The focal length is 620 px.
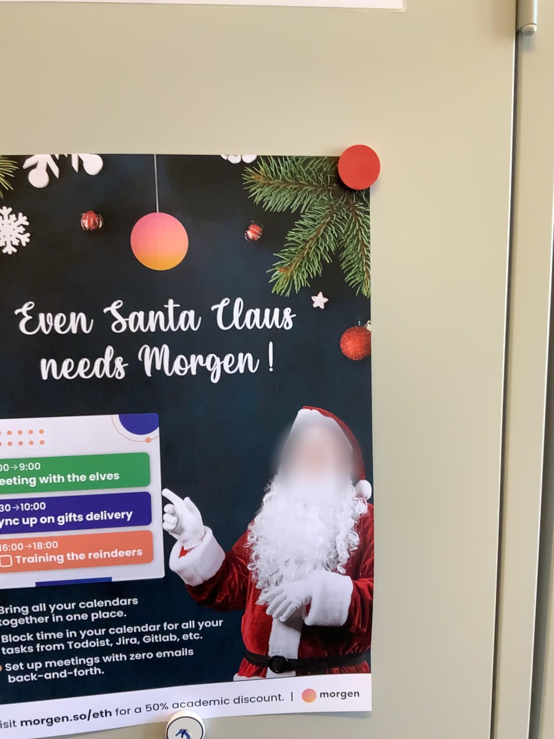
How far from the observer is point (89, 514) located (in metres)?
0.43

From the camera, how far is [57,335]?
43 centimetres

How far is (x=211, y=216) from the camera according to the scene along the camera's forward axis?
0.43 m

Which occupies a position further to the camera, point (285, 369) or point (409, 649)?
point (409, 649)

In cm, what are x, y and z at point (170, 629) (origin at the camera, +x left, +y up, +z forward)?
(8, -20, 46)

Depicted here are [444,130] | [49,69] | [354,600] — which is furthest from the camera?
[354,600]

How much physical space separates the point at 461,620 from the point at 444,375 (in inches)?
7.8

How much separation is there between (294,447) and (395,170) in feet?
0.69

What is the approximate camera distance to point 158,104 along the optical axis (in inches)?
16.4

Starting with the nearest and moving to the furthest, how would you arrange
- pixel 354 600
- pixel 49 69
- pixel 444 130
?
pixel 49 69 → pixel 444 130 → pixel 354 600

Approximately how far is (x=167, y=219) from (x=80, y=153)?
0.07 metres

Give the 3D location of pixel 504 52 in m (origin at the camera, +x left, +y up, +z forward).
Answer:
(-0.16, 0.22, 0.44)

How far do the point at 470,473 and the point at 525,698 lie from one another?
20 cm

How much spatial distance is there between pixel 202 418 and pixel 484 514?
0.23m

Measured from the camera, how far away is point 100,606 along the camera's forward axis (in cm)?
45

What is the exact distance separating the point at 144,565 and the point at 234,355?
0.17m

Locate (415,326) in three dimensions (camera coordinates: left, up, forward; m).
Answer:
(-0.10, 0.03, 0.46)

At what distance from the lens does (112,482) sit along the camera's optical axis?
435 mm

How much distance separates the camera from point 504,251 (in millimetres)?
456

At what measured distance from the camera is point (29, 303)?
1.38 feet

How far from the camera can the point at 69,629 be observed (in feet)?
1.48

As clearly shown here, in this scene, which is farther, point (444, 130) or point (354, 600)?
point (354, 600)

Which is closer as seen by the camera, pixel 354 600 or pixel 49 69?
pixel 49 69
